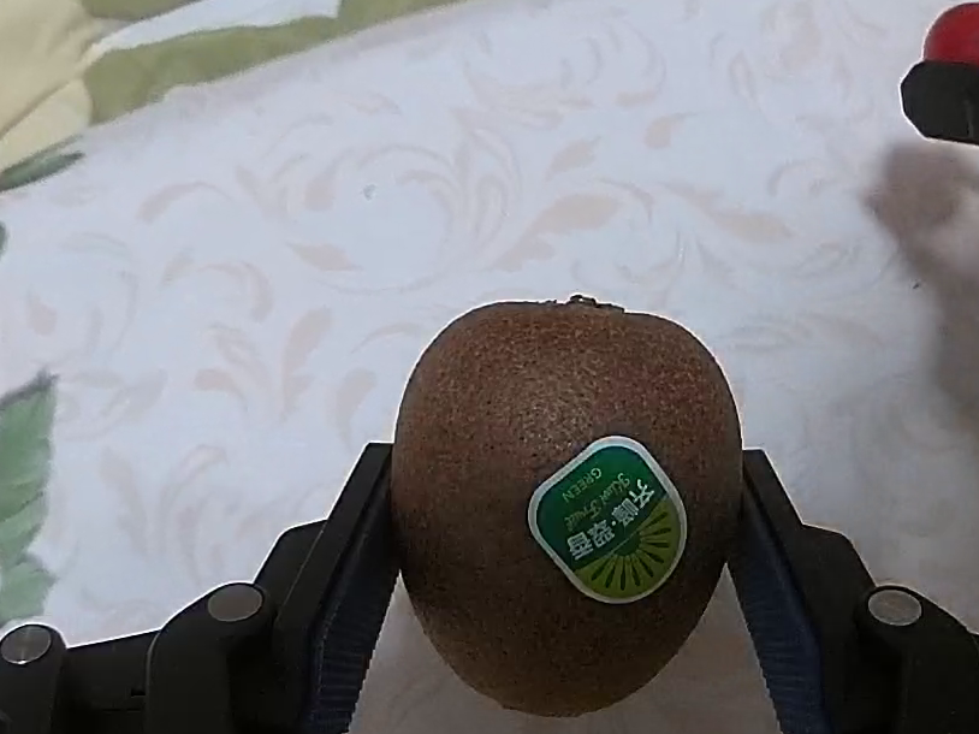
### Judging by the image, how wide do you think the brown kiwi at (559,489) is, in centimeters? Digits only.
4.7

